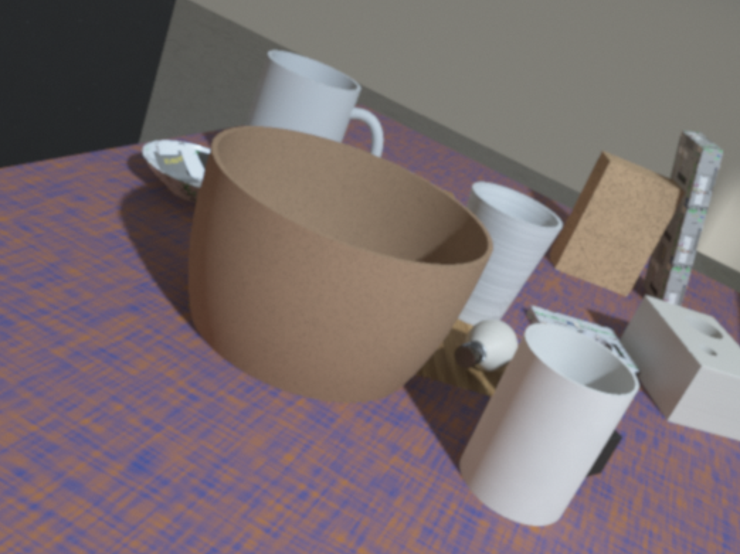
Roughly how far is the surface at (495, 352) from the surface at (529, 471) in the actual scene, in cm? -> 14.2 centimetres
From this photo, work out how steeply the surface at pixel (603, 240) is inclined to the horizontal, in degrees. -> 90 deg
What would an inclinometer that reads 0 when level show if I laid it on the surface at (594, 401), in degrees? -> 90 deg
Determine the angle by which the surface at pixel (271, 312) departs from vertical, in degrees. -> 7 deg
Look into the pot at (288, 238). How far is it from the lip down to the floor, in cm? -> 10.2 centimetres
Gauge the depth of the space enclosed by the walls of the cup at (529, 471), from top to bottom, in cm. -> 8.8 centimetres
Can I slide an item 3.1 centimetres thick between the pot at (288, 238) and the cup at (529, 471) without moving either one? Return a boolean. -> true
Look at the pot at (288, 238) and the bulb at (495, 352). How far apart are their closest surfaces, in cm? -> 2.0 centimetres
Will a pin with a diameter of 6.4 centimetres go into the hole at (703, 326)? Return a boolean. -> false
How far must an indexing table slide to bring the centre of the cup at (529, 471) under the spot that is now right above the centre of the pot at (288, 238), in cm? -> 16.7 centimetres
